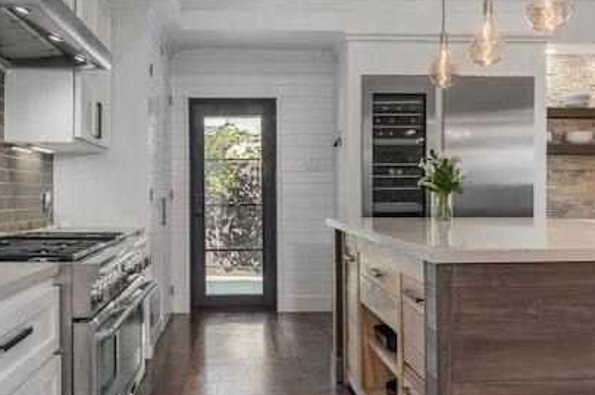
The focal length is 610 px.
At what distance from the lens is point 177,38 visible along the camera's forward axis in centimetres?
507

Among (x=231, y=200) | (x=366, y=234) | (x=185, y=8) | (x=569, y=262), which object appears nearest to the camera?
(x=569, y=262)

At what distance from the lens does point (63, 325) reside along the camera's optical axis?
2040 millimetres

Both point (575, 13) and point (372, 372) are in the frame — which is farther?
point (575, 13)

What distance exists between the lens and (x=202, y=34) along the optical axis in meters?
4.93

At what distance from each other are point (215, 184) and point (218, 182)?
0.03 metres

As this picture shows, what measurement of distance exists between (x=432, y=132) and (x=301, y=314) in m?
1.96

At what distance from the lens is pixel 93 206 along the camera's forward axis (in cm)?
397

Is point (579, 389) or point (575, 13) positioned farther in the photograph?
point (575, 13)

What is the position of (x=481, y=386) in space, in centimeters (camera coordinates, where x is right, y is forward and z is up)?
(53, 184, -55)

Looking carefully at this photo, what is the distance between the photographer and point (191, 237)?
5.59 metres

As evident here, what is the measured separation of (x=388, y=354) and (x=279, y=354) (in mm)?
1633

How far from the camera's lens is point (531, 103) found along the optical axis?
5.12 m

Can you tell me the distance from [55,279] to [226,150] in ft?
12.2

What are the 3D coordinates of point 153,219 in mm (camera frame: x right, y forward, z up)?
(-1024, 4289, -156)

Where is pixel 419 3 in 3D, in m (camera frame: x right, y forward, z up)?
(0.99, 5.06, 1.58)

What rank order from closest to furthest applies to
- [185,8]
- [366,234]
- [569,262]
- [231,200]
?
[569,262], [366,234], [185,8], [231,200]

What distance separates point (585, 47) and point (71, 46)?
4.57 metres

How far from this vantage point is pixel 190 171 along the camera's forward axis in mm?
5578

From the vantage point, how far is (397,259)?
2343 millimetres

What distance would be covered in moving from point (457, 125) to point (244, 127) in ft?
6.18

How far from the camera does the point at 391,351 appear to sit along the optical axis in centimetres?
264
